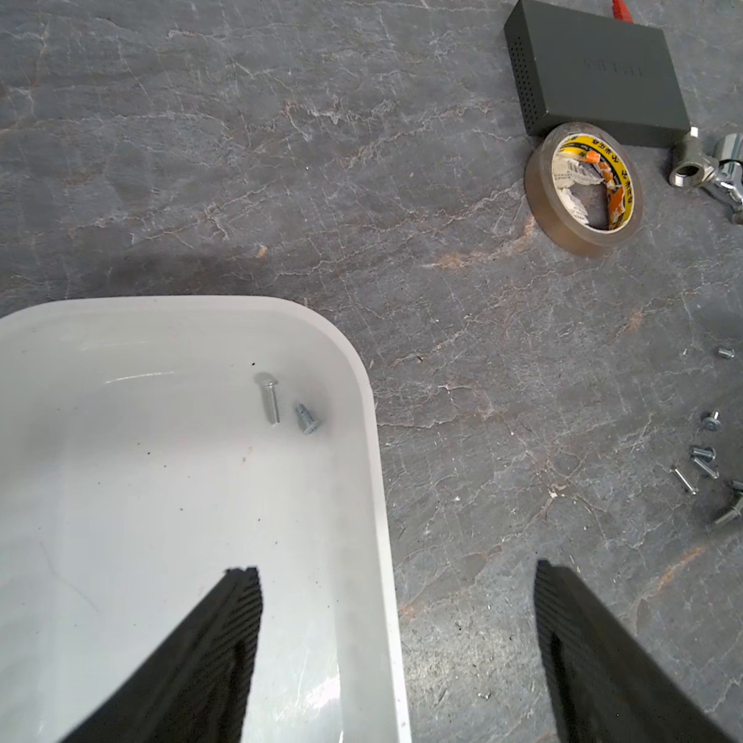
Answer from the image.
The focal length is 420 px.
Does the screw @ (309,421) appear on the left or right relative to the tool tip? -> Left for the screw @ (309,421).
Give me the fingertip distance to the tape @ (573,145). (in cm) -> I'd put it at 35.1cm.
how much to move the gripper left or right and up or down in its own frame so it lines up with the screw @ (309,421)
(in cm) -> It's 4.6cm to the left and 4.7cm down.
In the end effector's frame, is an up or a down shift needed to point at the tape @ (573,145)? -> It's up.
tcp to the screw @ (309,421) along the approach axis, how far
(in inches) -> Around 5.3in to go.
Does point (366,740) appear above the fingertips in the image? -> No.
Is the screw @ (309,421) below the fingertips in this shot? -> No.
